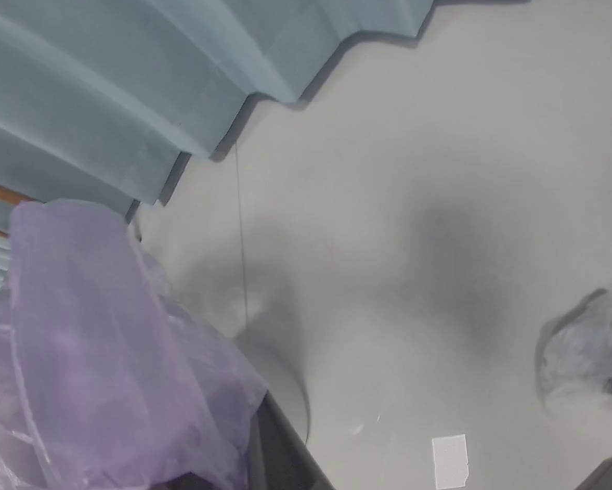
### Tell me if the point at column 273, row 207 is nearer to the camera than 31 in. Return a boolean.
true

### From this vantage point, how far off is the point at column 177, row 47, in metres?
0.320 m

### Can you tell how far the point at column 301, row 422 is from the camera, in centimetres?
25.2 cm

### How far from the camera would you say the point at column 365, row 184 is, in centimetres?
31.6 cm

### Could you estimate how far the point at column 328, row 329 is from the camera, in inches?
11.1 in

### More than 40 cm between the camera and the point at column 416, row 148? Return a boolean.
false

